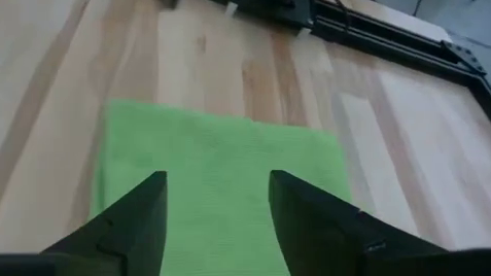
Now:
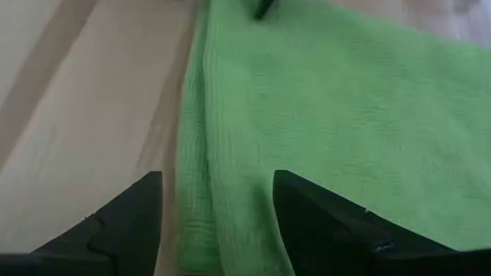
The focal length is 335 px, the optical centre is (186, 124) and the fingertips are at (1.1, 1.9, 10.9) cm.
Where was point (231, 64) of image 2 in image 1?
[119, 163]
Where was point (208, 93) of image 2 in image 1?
[105, 185]
